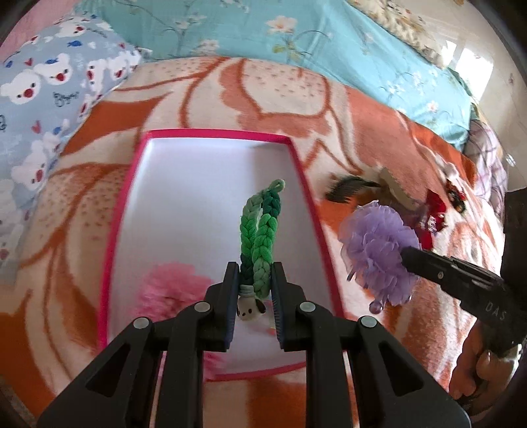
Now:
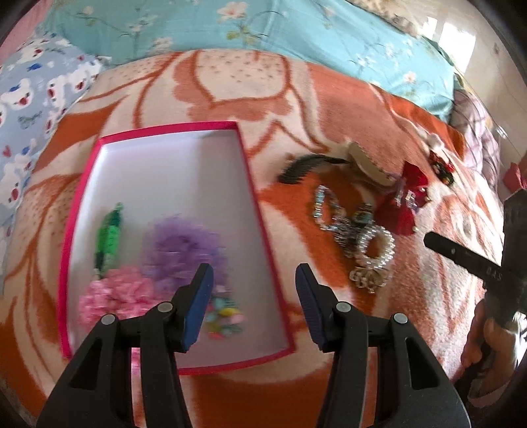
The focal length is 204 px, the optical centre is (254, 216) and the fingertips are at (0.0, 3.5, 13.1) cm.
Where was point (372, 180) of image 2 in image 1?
[400, 204]
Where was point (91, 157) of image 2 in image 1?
[137, 150]
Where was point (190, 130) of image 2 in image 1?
[244, 138]
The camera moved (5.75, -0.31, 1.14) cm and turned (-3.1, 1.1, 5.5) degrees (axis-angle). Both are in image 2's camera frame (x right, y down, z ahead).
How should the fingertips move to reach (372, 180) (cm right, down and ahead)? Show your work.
Match in image 1: (400, 204)
Lens distortion: too large to triangulate
Depth by eye ~ 26.4 cm
Right of the camera ~ 17.6 cm
Down from the camera ~ -5.2 cm
Offset = (right, down, depth) - fingertips = (17.6, -5.2, 26.4) - (0.0, 3.5, 13.1) = (17.6, -8.7, 13.3) cm
Would closing now pinch that exact spot? no
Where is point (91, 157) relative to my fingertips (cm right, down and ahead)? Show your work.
Match in image 1: (137, 150)
Lens distortion: too large to triangulate
Depth by eye ~ 19.4 cm
Right of the camera ~ -21.4 cm
Down from the camera ~ -7.6 cm
Offset = (right, down, depth) - fingertips = (-21.4, -7.6, 19.4) - (0.0, 3.5, 13.1) = (-21.4, -11.1, 6.3) cm
Would closing now pinch that exact spot? no
